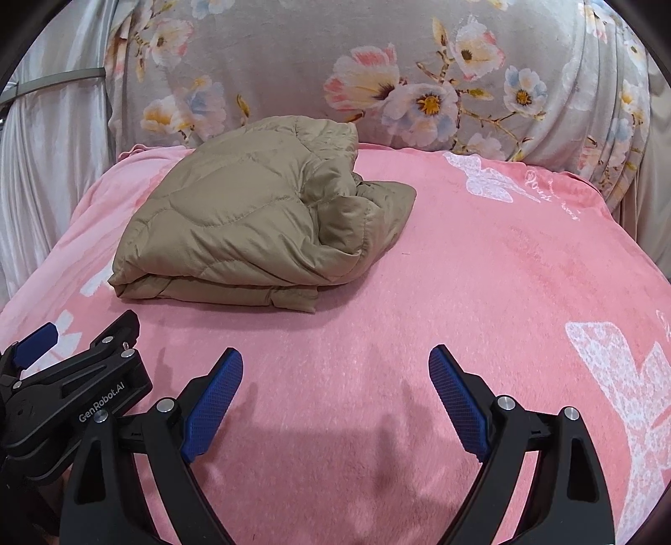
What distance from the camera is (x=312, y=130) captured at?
30.6cm

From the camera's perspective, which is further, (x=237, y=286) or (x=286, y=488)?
(x=237, y=286)

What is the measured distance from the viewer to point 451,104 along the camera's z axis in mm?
521

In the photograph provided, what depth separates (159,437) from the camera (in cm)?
5.0

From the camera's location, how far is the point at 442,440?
0.121m

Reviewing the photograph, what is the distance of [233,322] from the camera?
0.199 metres

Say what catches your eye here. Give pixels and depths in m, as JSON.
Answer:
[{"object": "grey floral cloth", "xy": [378, 75], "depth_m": 0.459}, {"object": "jacket", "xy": [251, 221], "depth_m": 0.170}]

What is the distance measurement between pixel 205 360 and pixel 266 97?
63.4cm

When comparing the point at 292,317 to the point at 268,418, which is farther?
the point at 292,317

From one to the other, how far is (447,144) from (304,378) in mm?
735

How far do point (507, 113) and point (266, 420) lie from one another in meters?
0.845

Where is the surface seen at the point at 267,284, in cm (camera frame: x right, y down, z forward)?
(-4.9, 0.2, 17.7)

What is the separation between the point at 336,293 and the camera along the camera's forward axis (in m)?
0.225

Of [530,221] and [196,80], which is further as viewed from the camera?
[196,80]

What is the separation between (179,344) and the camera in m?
0.178

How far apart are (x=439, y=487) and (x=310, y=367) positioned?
0.369ft

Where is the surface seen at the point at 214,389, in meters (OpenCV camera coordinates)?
(-0.045, 0.040, 0.082)

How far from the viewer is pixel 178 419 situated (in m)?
0.062
